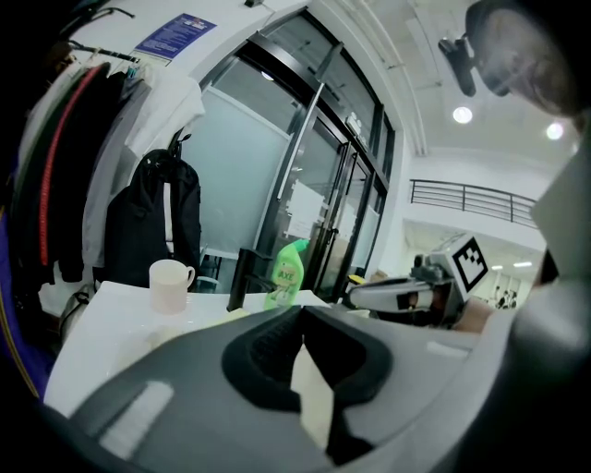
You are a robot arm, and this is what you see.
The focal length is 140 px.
How far is point x=316, y=260 located from point x=363, y=237 (feet)?
4.6ft.

How far is point x=363, y=237 from me, looking through this camera (feet)?
8.7ft.

Am I right that point x=270, y=185 is closer to the camera than point x=310, y=221, or not?
Yes.

Camera distance of point x=316, y=260 (feet)?
5.9ft.

Need depth of point x=271, y=110 from the camera. Use feet.
3.5ft.

What depth does the camera see point x=223, y=227 at (feet)?
3.4ft.

